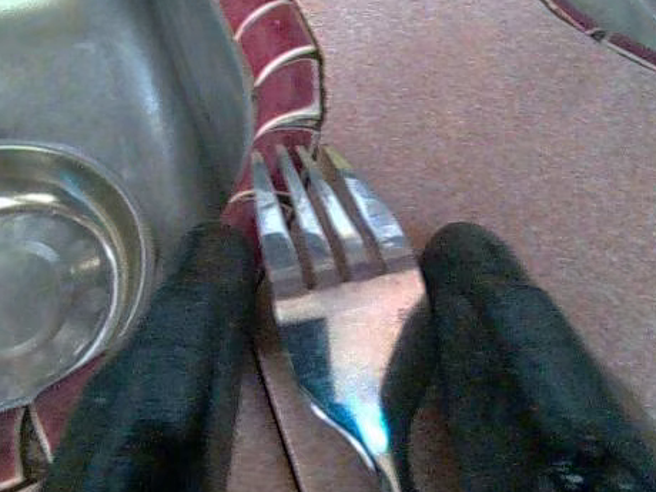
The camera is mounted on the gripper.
**how far away is the steel fork at (324, 284) from the camera in this shot
A. 9.4 centimetres
B. 19.9 centimetres**
A.

**Can you tell me whether point (484, 166) or point (307, 9) is closer to the camera?
A. point (484, 166)
B. point (307, 9)**
A.

**Quick check: how far is point (307, 9) from the steel fork at (324, 284)?
A. 8.2 centimetres
B. 4.5 centimetres
C. 15.1 centimetres**
A.

**Find how much deeper point (149, 213) is than point (263, 211) in this image.
A. 17.5 centimetres
B. 34.5 centimetres
C. 68.0 centimetres**
A.

**Point (149, 213) from point (451, 131), distance?
A. 4.8 centimetres
B. 19.3 centimetres
C. 9.6 centimetres
D. 2.4 centimetres**
B.

**Estimate the camera's range to point (429, 355).
A. 13.6 centimetres
B. 9.1 centimetres
C. 20.4 centimetres**
B.

